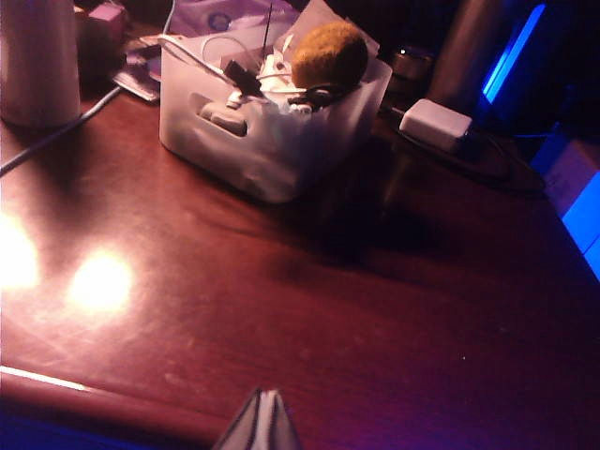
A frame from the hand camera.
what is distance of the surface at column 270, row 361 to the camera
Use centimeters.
25 centimeters
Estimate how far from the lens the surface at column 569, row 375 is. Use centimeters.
30 centimeters
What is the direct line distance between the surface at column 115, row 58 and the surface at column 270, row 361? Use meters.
0.39 meters
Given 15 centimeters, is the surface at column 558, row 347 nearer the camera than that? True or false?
False
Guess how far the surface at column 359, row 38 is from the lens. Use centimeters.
36 centimeters
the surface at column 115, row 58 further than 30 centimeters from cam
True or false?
True
